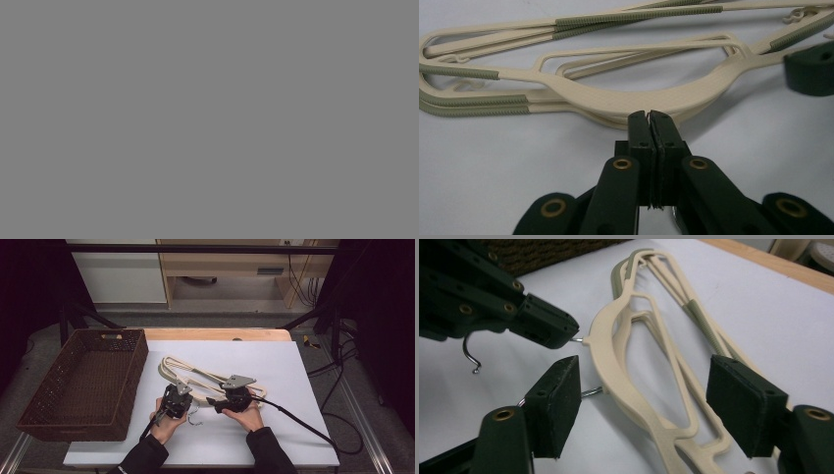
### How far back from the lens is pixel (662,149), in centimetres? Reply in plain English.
Pixel (662,149) lies at roughly 7.4 cm from the camera.

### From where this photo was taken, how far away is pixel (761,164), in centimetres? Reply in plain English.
The distance from the camera to pixel (761,164) is 14.5 cm.

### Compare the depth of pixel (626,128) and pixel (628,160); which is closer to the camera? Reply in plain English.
Between pixel (626,128) and pixel (628,160), the one that comes first in depth is pixel (628,160).

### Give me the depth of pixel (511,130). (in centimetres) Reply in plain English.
Pixel (511,130) lies at roughly 16.7 cm from the camera.

